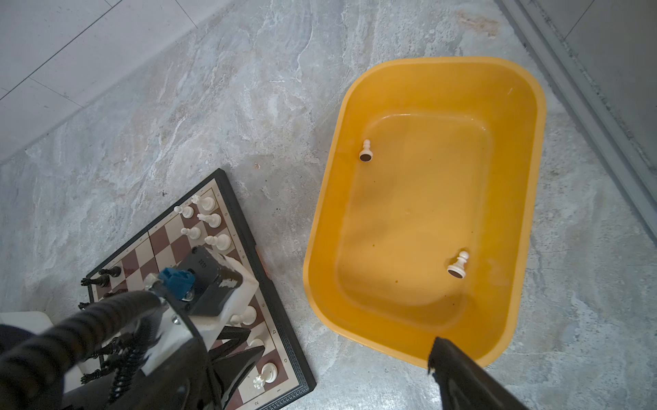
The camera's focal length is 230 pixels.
Find the left/right offset of the yellow tub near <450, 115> relative to the tips of the gripper. I need it in cm. A rough figure will do. Spell it out. Right fifteen centimetres
In image terms, is the board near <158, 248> left of the end effector? Yes
Current distance from fingertips to the pawn near <192, 232>, in cm? A rough figure will do. Spell it out. Twenty-nine centimetres
